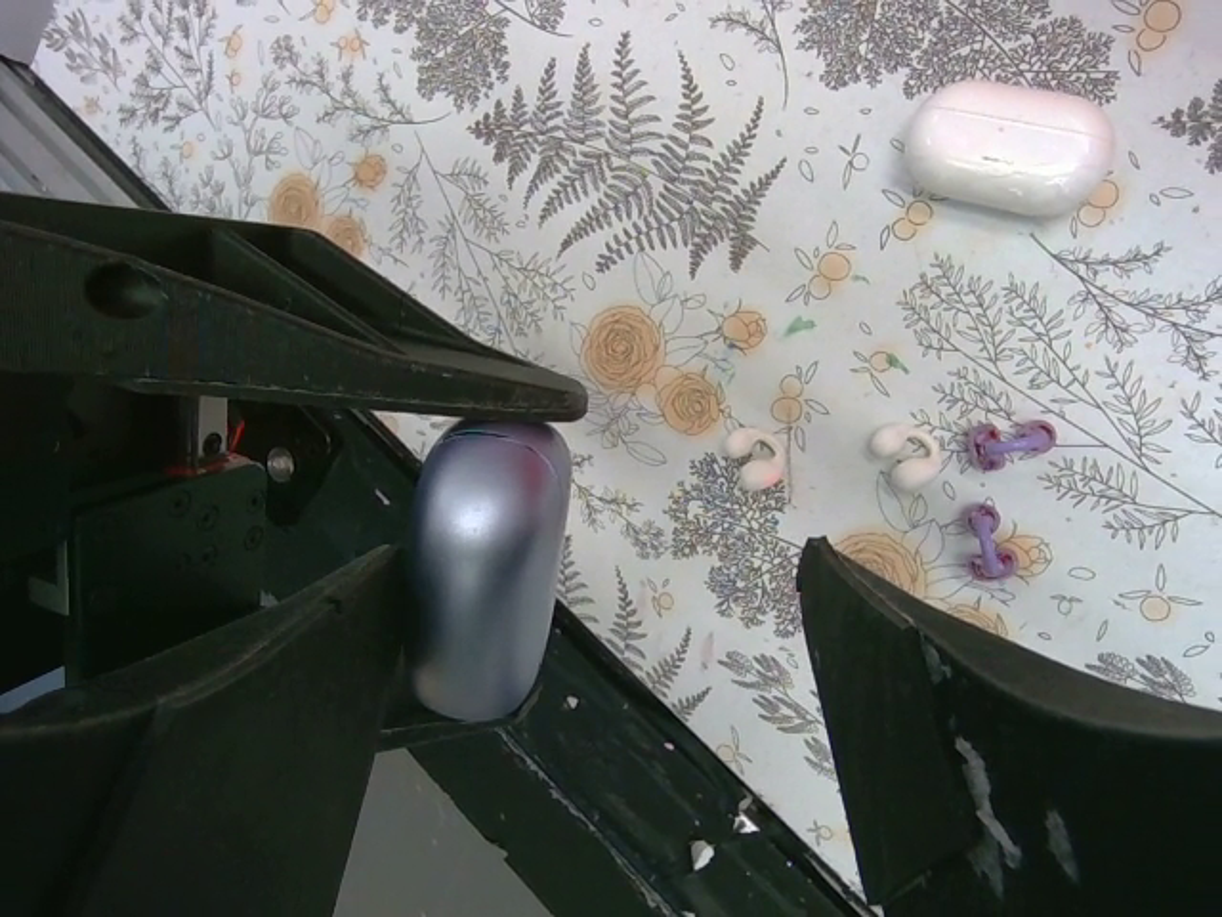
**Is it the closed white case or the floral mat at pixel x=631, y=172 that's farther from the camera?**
The floral mat

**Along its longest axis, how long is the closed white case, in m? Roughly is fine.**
0.07 metres

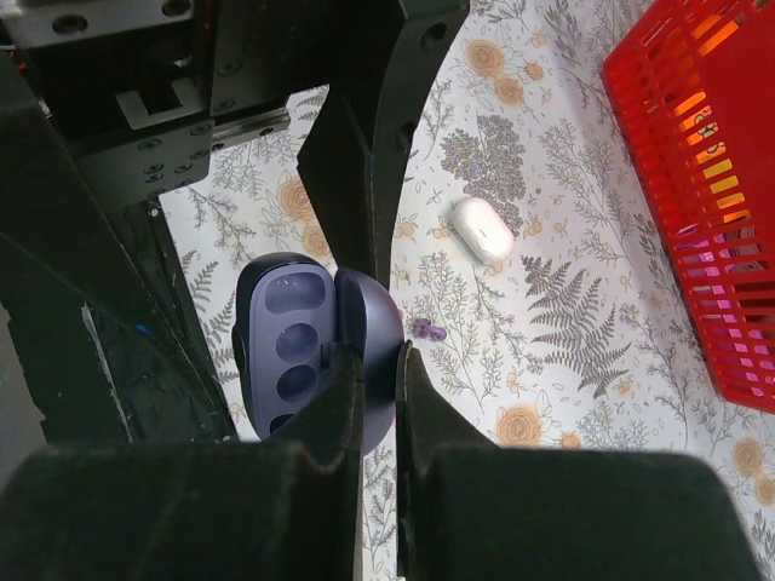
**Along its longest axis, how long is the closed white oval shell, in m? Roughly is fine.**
0.07 metres

